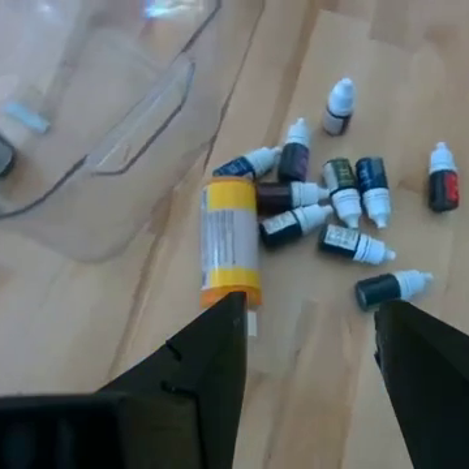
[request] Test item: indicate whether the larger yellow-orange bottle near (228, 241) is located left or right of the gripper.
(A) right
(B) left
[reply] B
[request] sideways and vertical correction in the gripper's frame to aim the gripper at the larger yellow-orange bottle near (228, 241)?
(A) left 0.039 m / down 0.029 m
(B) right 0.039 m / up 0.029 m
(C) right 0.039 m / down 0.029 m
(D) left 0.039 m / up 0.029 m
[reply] A
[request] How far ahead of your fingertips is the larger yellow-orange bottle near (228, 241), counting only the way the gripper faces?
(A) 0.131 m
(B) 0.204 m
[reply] A
